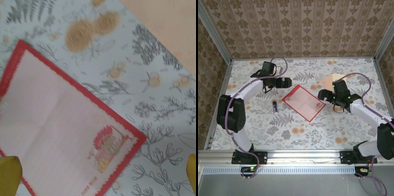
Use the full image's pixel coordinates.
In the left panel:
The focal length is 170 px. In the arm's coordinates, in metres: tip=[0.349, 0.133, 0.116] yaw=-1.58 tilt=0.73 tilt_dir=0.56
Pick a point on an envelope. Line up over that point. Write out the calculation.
Envelope: pixel (187, 26)
Where the gripper would land: (143, 145)
Gap right in the picture ≈ 0.054 m
Gap up in the picture ≈ 0.123 m
Picture right, in the arm's axes = (cos(yaw), sin(yaw)) = (cos(-1.58), sin(-1.58)) = (-0.009, -1.000)
Picture up, in the arm's axes = (-sin(yaw), cos(yaw)) = (1.000, -0.009)
Move = gap right × picture right + gap up × picture up = 0.054 × (-0.009, -1.000) + 0.123 × (1.000, -0.009) = (0.123, -0.055) m
Goal = tip + move = (0.349, 0.133) + (0.123, -0.055) = (0.472, 0.078) m
Distance to move = √(0.123² + (-0.055)²) = 0.135 m
Lined up before the move (within 0.02 m)? 0.135 ≥ 0.02, so no
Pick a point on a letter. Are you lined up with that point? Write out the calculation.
Letter: pixel (58, 139)
Where the gripper would land: (143, 145)
Gap right in the picture ≈ -0.113 m
Gap up in the picture ≈ 0.005 m
Picture right, in the arm's axes = (cos(yaw), sin(yaw)) = (cos(-1.58), sin(-1.58)) = (-0.009, -1.000)
Picture up, in the arm's axes = (-sin(yaw), cos(yaw)) = (1.000, -0.009)
Move = gap right × picture right + gap up × picture up = -0.113 × (-0.009, -1.000) + 0.005 × (1.000, -0.009) = (0.006, 0.113) m
Goal = tip + move = (0.349, 0.133) + (0.006, 0.113) = (0.355, 0.246) m
Distance to move = √(0.006² + 0.113²) = 0.113 m
Lined up (within 0.02 m)? 0.113 ≥ 0.02, so no
